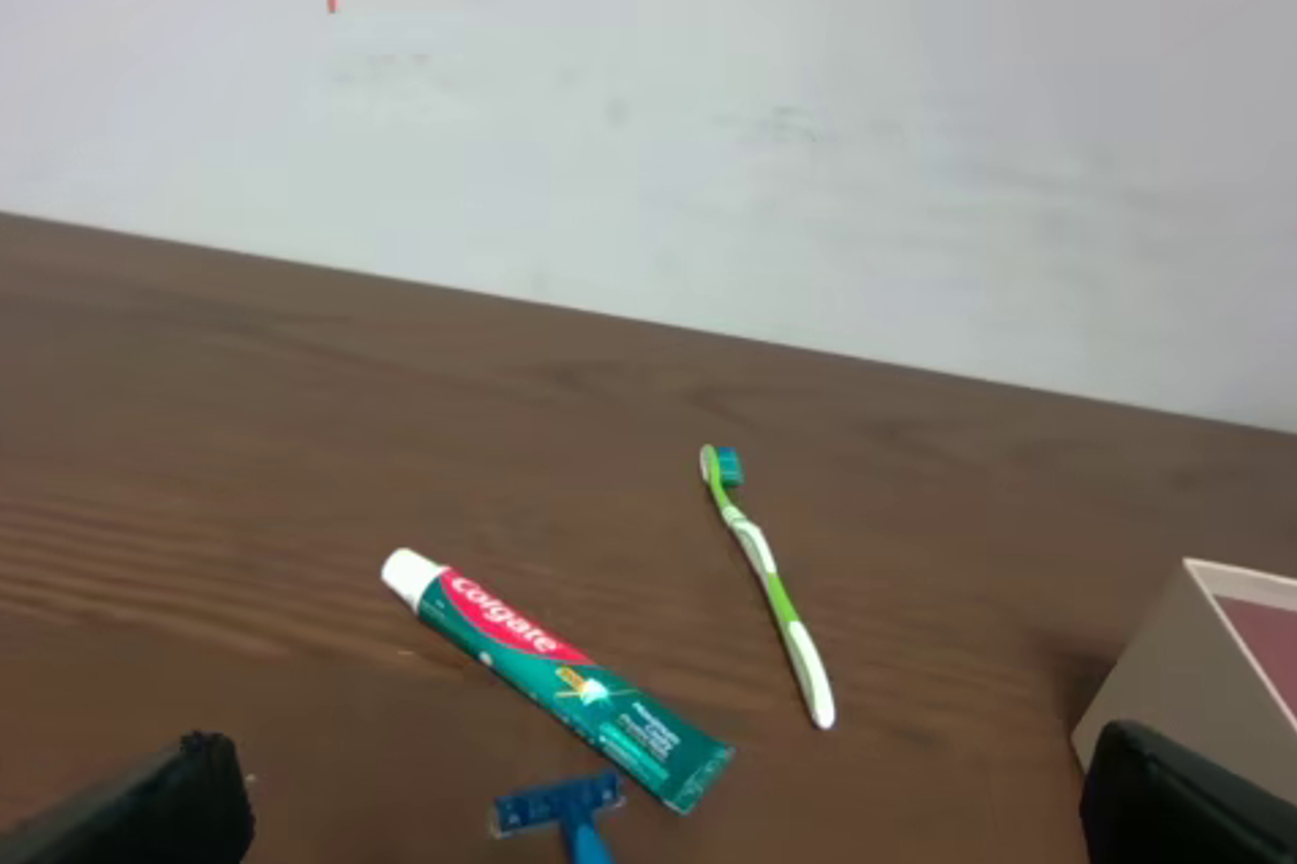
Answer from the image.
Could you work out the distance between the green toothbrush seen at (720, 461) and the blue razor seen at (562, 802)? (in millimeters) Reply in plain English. The 3D distance between the green toothbrush seen at (720, 461) and the blue razor seen at (562, 802) comes to 213mm.
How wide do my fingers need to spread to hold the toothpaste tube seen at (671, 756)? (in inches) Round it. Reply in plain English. The physical width of the toothpaste tube seen at (671, 756) comes out to 1in.
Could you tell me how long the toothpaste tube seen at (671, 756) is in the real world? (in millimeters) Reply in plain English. Measured along its longest side, the toothpaste tube seen at (671, 756) is about 145mm.
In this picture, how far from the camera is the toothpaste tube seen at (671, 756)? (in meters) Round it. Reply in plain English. From where the picture was taken, the toothpaste tube seen at (671, 756) is about 0.29m away.
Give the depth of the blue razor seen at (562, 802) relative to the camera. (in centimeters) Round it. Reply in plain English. Measured from the camera, the blue razor seen at (562, 802) is 28cm away.
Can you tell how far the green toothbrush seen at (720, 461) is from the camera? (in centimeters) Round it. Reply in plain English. The green toothbrush seen at (720, 461) is at a depth of 45cm.
